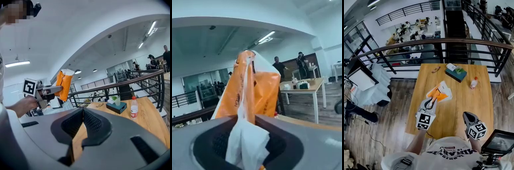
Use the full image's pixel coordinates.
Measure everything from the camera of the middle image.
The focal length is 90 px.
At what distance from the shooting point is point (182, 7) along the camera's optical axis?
0.62 m

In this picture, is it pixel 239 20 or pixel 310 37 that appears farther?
pixel 310 37

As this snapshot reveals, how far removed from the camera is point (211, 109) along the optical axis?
0.95 metres

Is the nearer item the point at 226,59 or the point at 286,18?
the point at 286,18

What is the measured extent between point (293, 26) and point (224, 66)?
4972 mm

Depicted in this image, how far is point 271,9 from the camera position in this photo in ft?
5.34

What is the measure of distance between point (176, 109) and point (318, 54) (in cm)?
916.6

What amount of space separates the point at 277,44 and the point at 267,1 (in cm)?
380.2

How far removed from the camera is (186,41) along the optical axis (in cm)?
312.6

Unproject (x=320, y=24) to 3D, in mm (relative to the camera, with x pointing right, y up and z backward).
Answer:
(3167, 2738, -3149)

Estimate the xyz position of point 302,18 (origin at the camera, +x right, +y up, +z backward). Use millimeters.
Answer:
(1954, 2592, -2774)

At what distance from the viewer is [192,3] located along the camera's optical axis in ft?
2.27

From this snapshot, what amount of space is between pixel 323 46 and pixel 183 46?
23.408 feet

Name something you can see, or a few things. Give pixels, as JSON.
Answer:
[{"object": "pack", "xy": [257, 87]}]

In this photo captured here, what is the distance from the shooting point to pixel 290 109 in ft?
8.48

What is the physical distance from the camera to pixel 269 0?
1649 mm

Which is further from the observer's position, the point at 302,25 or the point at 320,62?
the point at 320,62

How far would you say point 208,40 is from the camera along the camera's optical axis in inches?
150.74
